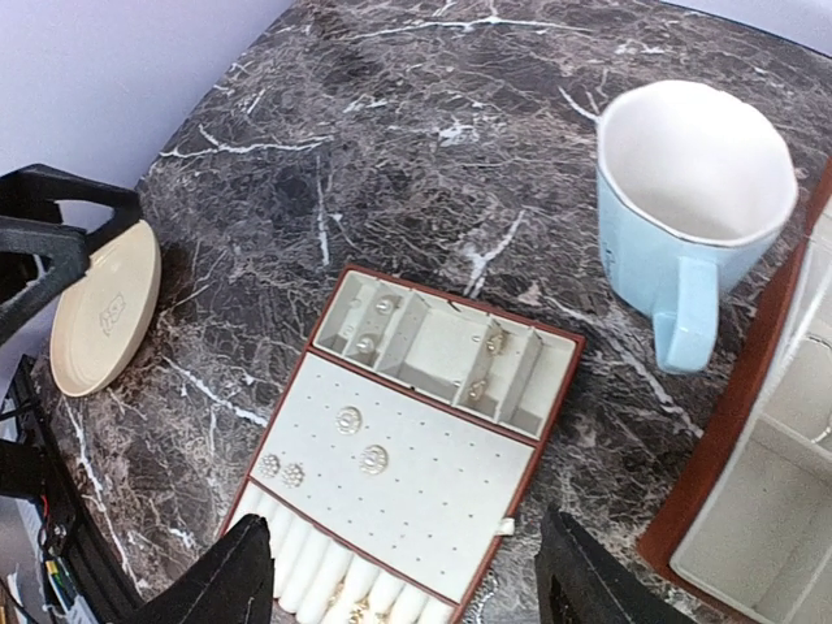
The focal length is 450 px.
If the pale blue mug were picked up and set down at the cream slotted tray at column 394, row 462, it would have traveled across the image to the left.
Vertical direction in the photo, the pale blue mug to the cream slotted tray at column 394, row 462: down.
